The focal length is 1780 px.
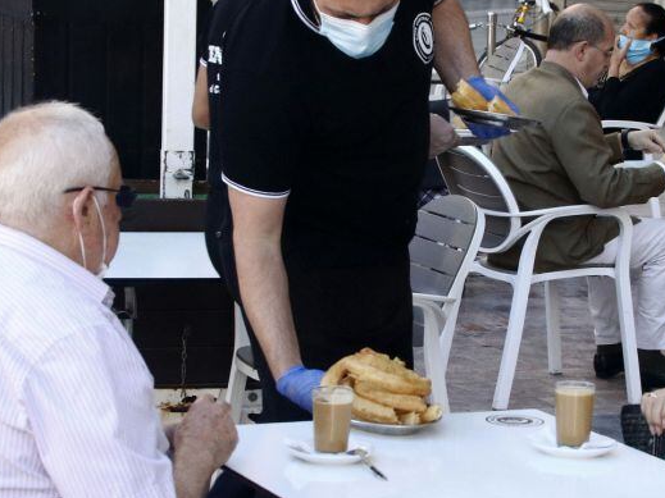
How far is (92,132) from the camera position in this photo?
2.82 m

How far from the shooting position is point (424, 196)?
783 cm

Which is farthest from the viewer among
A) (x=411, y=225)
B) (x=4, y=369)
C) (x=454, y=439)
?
(x=411, y=225)

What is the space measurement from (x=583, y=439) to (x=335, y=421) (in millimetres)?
462

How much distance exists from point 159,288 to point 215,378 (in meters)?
0.41

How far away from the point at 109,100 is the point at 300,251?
2.72 meters

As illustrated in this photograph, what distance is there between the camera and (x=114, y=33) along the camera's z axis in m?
6.35

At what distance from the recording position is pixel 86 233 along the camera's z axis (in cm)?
277

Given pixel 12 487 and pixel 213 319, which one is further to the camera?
pixel 213 319

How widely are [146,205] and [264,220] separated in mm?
1936

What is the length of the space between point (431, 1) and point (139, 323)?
5.68 feet

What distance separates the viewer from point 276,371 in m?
3.52

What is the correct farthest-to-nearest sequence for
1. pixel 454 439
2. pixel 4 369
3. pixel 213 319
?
pixel 213 319 → pixel 454 439 → pixel 4 369

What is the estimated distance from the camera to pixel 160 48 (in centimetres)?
642

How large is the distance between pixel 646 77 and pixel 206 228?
484cm

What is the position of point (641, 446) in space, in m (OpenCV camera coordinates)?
(0.59, 0.38, 3.40)

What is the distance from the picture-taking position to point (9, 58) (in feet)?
21.6

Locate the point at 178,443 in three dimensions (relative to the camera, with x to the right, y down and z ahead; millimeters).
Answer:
(-247, 313, 2873)

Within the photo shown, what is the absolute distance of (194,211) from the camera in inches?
219

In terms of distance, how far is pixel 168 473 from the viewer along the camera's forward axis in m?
2.65

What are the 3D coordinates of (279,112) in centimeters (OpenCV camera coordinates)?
(-11, -28, 361)

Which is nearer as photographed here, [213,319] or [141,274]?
[141,274]
